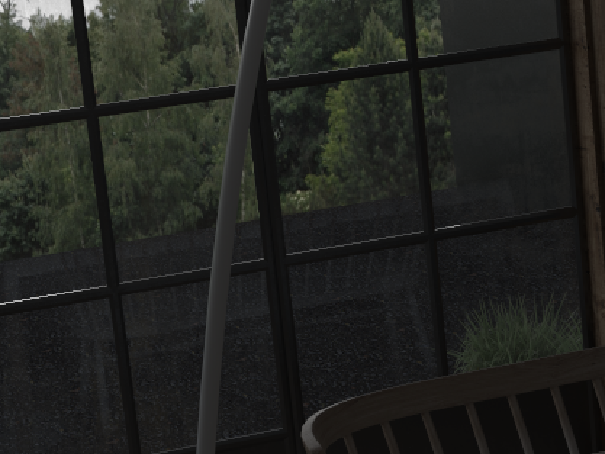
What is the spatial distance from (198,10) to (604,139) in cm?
107

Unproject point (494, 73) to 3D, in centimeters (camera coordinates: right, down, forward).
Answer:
(47, -39, 332)

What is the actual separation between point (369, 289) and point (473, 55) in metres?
0.63

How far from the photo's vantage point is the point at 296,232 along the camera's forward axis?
319 centimetres

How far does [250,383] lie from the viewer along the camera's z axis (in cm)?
320

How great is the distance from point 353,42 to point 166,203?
1.99ft

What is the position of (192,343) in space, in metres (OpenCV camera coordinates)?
(-0.27, 0.28, 3.14)

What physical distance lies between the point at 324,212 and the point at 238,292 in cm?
29

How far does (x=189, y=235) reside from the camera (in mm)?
3097

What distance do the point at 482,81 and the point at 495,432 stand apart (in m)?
0.91

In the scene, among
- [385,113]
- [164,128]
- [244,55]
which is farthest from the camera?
[385,113]

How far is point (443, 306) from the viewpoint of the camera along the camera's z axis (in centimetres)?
336

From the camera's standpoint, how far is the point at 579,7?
3.32m

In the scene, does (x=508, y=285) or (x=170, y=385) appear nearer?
(x=170, y=385)

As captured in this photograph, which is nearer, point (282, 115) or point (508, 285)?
point (282, 115)

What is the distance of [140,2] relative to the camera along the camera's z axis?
298 centimetres

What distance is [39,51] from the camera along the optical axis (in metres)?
2.91

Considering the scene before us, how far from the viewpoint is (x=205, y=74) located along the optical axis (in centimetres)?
306

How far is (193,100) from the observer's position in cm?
305

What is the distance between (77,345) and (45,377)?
107 millimetres

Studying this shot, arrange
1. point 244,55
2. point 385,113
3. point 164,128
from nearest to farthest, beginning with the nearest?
point 244,55, point 164,128, point 385,113

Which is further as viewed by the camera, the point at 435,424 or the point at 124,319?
the point at 435,424

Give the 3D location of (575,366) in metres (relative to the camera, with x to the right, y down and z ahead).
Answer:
(0.46, 0.24, 2.33)
